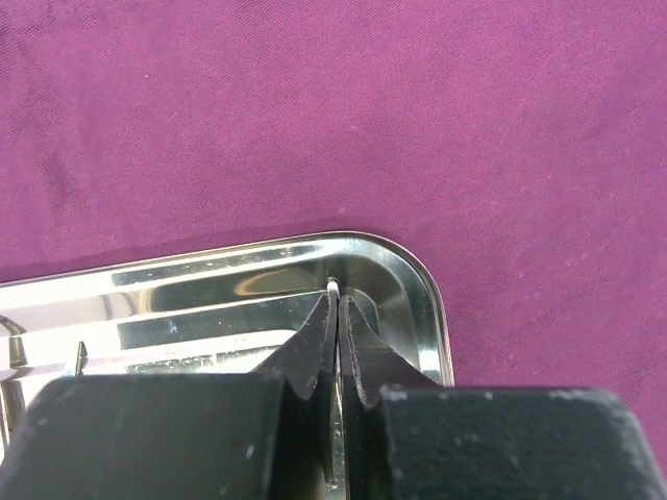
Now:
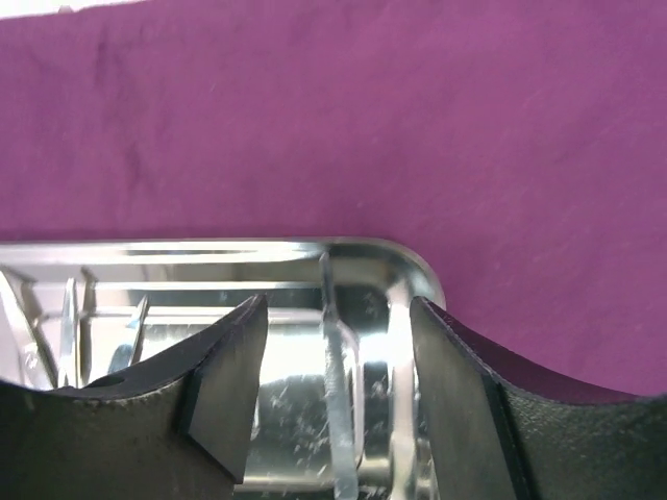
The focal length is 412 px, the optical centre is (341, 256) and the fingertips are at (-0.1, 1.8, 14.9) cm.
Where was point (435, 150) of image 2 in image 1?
[431, 133]
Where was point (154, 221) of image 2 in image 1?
[91, 247]
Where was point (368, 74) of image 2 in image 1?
[340, 43]
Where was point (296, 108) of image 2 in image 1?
[253, 94]
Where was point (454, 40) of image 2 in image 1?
out of view
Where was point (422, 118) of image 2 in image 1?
[412, 94]
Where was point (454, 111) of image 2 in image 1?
[453, 83]
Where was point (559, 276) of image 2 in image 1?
[600, 282]
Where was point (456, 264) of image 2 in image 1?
[469, 273]
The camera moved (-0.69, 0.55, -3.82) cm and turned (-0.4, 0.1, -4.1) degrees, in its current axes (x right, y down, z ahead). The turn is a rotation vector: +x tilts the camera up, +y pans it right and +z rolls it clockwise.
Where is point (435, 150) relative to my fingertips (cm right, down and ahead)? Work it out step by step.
Same point in image 1: (431, 133)
Lens distortion: small
Without the rotation = (431, 133) rotated by (0.4, -0.1, 4.1) degrees = (439, 137)
Parallax in y = 137 - 150 = -13 px
Pixels from centre = 137 - 256 = -119 px
Depth = (focal length · move down - pixels from centre · move ahead) / parallax = (412 · 0.55 - (-119) · (-3.82)) / (-13) = (226.6 - 454.58) / (-13) = -227.98 / (-13) = 17.5 cm
Right of the camera = (x - centre x) · depth / focal length = (435 - 341) · 17.5 / 412 = 4.0 cm
Down from the camera = (y - centre y) · depth / focal length = (150 - 256) · 17.5 / 412 = -4.5 cm
From the fingertips = (right, down, depth) - fingertips = (4.0, -4.5, 17.5) - (-0.1, 1.8, 14.9) = (4.1, -6.3, 2.6) cm
Between the fingers? no
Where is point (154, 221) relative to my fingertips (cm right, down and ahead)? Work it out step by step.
Same point in image 1: (91, 247)
Lens distortion: small
Without the rotation = (91, 247) rotated by (0.4, -0.1, 4.1) degrees = (91, 226)
Parallax in x = 91 - 154 = -63 px
Pixels from centre = 91 - 341 = -250 px
Depth = (focal length · move right - pixels from centre · move ahead) / parallax = (412 · (-0.69) - (-250) · (-3.82)) / (-63) = (-284.28 - 955) / (-63) = -1239.28 / (-63) = 19.7 cm
Right of the camera = (x - centre x) · depth / focal length = (154 - 341) · 19.7 / 412 = -8.9 cm
Down from the camera = (y - centre y) · depth / focal length = (221 - 256) · 19.7 / 412 = -1.7 cm
From the fingertips = (right, down, depth) - fingertips = (-8.9, -1.7, 19.7) - (-0.1, 1.8, 14.9) = (-8.8, -3.5, 4.8) cm
Between the fingers? no
